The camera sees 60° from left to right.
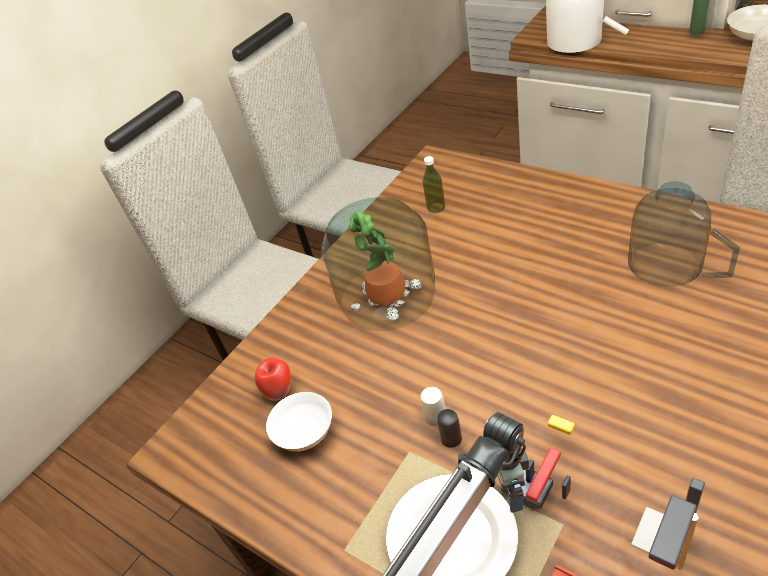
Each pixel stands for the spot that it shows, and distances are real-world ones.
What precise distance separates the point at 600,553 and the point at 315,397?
2.663 ft

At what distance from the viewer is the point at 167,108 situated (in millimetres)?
2416

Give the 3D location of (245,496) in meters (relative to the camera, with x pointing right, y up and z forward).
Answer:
(-0.354, -0.533, 1.712)

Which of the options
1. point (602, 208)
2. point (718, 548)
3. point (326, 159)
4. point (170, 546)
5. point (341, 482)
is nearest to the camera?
point (718, 548)

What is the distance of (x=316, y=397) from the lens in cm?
183.8

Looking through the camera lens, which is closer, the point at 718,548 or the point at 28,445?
the point at 718,548

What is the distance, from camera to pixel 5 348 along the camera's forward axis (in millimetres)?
2644

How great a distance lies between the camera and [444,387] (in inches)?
72.59

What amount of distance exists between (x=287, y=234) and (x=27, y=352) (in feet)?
4.924

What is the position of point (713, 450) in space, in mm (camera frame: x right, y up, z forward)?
(775, -382, 1575)

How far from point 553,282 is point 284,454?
3.112 feet

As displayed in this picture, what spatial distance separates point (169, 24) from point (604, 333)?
86.73 inches

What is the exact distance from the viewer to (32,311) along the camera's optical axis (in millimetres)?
2695

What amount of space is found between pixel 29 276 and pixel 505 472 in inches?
83.09

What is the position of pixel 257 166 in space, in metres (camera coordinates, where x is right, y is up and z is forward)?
(-0.666, 0.640, 3.526)

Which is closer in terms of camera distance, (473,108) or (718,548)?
(718,548)

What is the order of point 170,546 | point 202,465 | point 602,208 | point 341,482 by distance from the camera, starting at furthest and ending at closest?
point 170,546
point 602,208
point 202,465
point 341,482

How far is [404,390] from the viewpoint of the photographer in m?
1.861

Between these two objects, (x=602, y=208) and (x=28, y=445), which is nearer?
(x=602, y=208)

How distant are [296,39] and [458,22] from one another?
233.8cm

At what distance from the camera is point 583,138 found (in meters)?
3.166

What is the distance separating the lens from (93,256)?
2858mm

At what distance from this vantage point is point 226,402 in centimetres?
194.5
